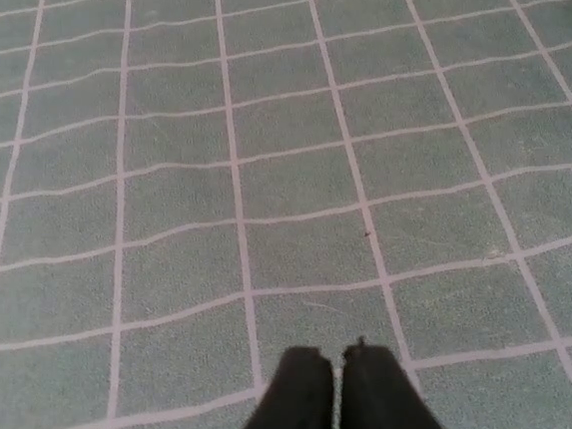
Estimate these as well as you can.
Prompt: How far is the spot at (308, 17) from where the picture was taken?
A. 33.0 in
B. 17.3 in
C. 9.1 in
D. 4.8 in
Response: B

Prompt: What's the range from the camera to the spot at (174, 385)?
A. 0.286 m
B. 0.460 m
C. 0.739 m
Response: A

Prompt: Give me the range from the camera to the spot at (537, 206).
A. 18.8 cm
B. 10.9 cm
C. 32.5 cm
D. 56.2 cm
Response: C

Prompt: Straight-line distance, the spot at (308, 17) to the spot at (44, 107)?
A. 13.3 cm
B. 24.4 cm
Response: A

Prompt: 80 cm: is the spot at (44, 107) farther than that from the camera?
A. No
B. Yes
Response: A

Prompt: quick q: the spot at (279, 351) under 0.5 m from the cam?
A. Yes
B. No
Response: A

